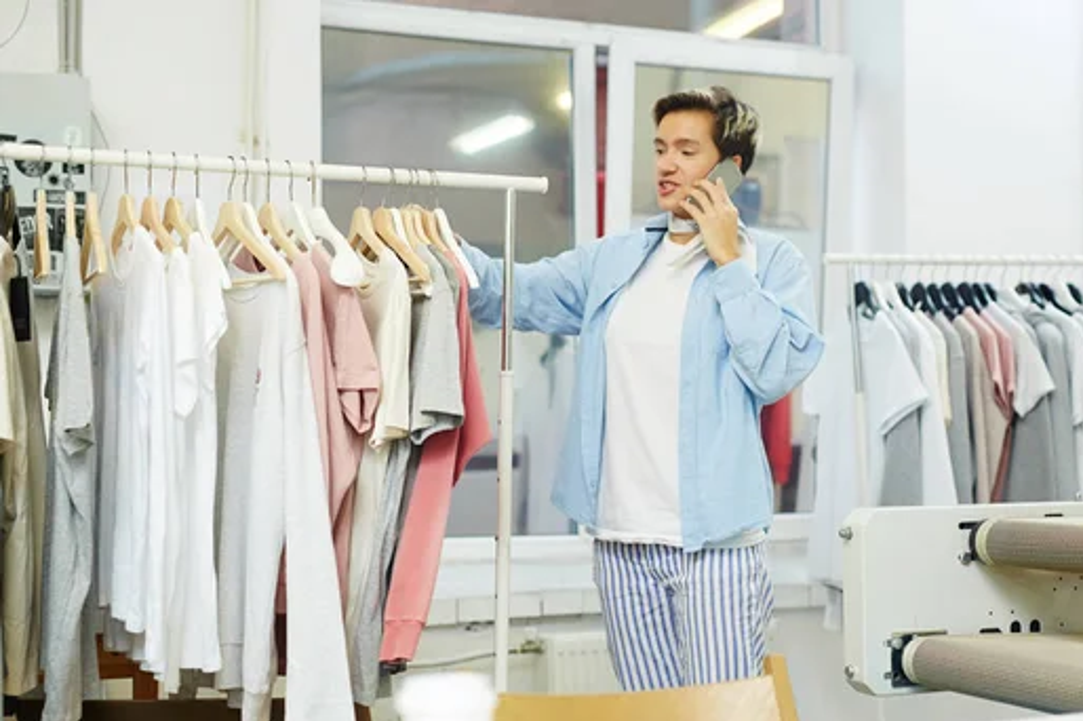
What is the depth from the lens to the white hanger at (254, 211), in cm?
247.4
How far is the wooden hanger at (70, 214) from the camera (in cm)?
230.1
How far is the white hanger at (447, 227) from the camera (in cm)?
259.1
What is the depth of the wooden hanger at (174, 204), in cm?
245.1
